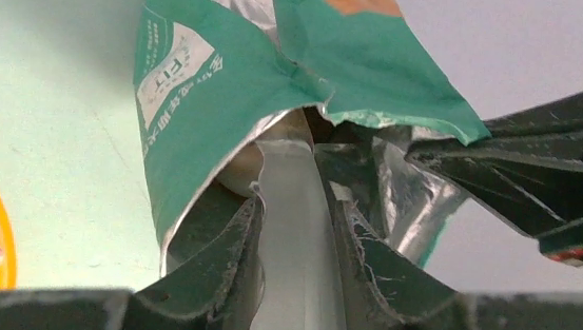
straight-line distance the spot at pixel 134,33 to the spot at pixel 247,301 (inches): 14
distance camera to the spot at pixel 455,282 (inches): 35
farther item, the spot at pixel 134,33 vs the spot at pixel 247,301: spot at pixel 134,33
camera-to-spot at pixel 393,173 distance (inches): 9
